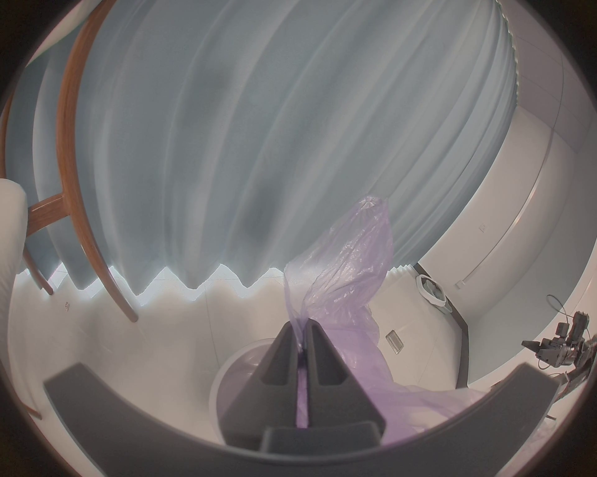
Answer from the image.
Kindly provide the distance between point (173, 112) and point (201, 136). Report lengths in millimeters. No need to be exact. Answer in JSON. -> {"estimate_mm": 83}
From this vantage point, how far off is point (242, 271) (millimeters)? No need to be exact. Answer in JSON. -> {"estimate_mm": 536}
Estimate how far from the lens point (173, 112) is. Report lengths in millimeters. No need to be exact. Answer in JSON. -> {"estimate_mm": 197}
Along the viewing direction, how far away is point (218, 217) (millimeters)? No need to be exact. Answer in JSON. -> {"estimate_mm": 358}
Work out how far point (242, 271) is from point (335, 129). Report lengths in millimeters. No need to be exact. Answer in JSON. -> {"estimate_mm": 499}
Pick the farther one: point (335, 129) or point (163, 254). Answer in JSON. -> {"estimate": "point (163, 254)"}
